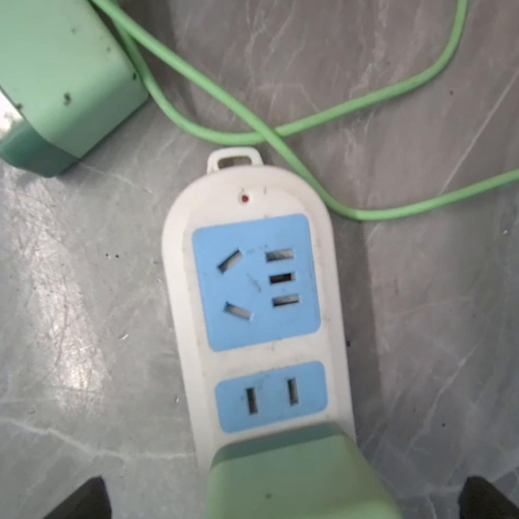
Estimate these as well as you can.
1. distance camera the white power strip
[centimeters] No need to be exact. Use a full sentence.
As far as I can tell, the white power strip is 11 cm from the camera.
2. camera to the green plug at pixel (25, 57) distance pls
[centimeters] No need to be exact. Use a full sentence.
Seen from the camera, the green plug at pixel (25, 57) lies at a depth of 10 cm.
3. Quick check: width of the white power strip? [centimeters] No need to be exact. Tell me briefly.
The white power strip measures 5 cm across.
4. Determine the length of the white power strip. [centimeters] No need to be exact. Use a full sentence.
The length of the white power strip is about 9 cm.
